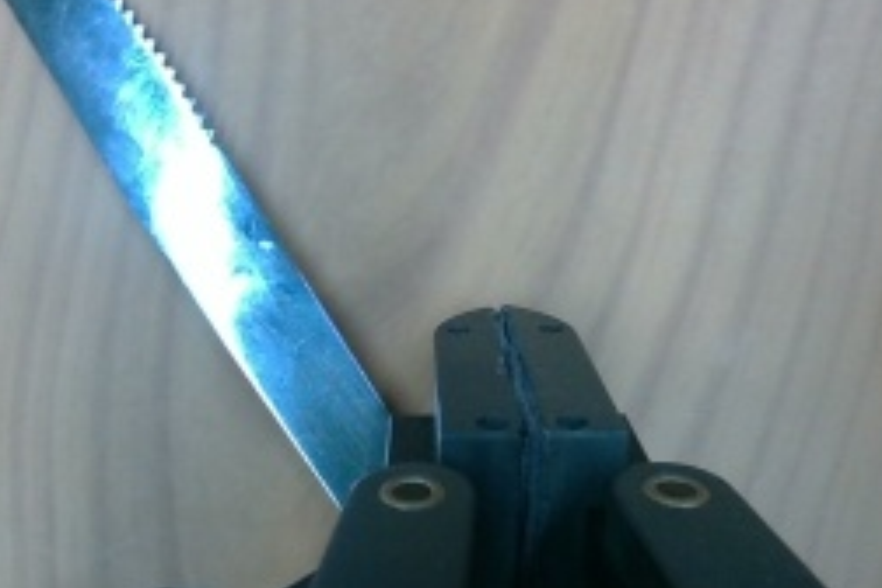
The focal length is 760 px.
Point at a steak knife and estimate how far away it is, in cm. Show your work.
Pixel: (211, 211)
Endpoints: (161, 249), (250, 192)
Apparent span = sqrt((250 - 161)**2 + (249 - 192)**2) = 106 px
True span ~ 1.5 cm
Distance from the camera = focal length * true span / apparent span = 760 * 1.5 / 106 = 10.8 cm
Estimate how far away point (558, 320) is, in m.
0.11
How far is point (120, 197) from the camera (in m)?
0.11
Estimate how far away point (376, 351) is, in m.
0.11
